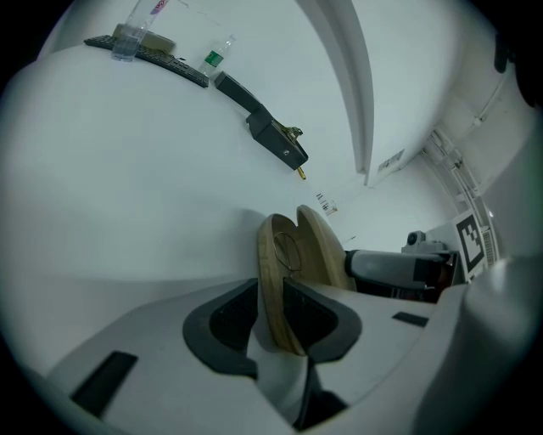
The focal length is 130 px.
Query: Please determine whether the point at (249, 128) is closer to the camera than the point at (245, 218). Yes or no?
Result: No
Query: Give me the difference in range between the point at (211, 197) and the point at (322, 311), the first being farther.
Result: 7.4 centimetres
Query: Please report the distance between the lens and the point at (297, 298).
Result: 8.0 centimetres
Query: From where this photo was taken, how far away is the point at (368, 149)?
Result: 117.6 centimetres
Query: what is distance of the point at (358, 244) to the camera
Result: 233.2 centimetres
